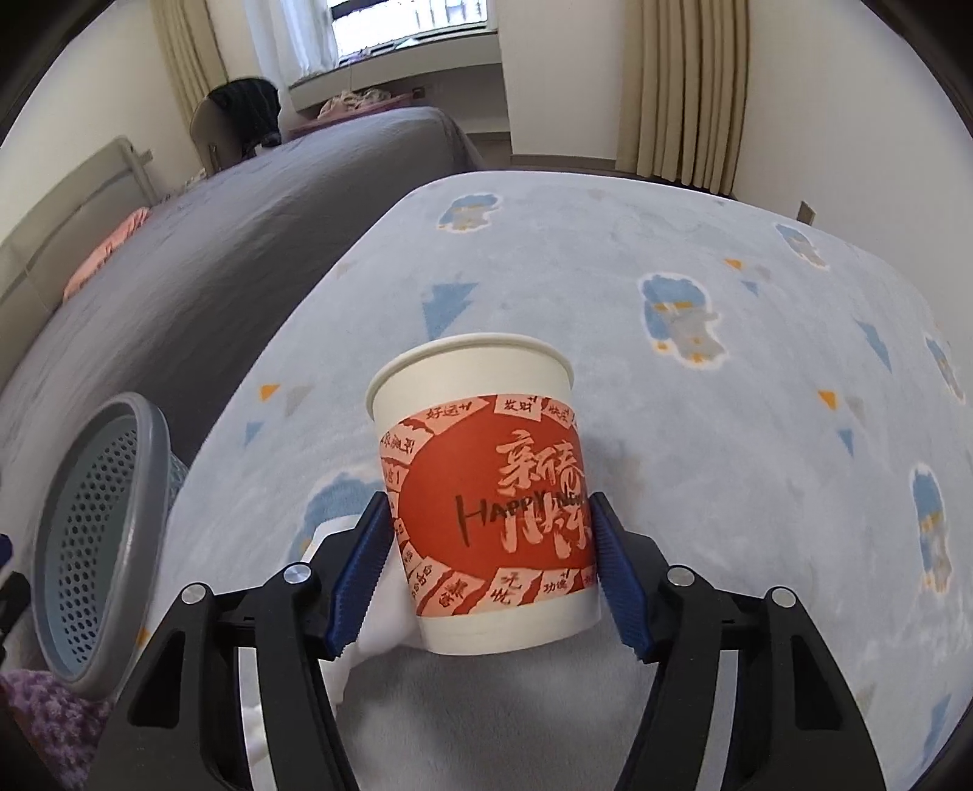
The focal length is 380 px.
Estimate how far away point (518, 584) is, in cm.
8.4
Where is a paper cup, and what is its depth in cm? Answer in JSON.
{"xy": [474, 415], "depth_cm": 9.3}
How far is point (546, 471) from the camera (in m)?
0.094
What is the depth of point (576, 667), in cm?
10.8
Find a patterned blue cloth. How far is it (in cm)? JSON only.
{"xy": [772, 397], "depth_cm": 16.0}
